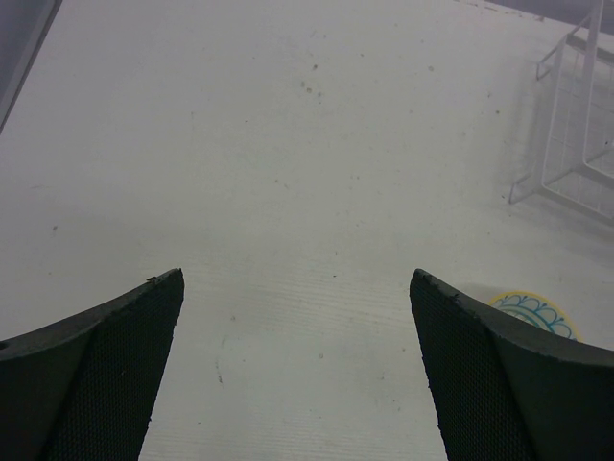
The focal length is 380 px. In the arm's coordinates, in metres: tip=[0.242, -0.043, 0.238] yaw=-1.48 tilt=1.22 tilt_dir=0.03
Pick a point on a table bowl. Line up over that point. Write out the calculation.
Table bowl: pixel (537, 309)
Spot straight below the gripper: (261, 344)
Offset right in the picture ≈ 0.271 m
Offset up in the picture ≈ 0.035 m
Picture right, in the arm's axes = (cos(yaw), sin(yaw)) = (cos(-1.48), sin(-1.48)) = (0.091, -0.996)
Picture up, in the arm's axes = (-sin(yaw), cos(yaw)) = (0.996, 0.091)
Move = offset right × picture right + offset up × picture up = 0.271 × (0.091, -0.996) + 0.035 × (0.996, 0.091) = (0.060, -0.267) m
Goal = tip + move = (0.242, -0.043) + (0.060, -0.267) = (0.302, -0.310) m
Distance to move = √(0.060² + (-0.267)²) = 0.274 m
Lined up before the move (within 0.02 m)? 0.274 ≥ 0.02, so no
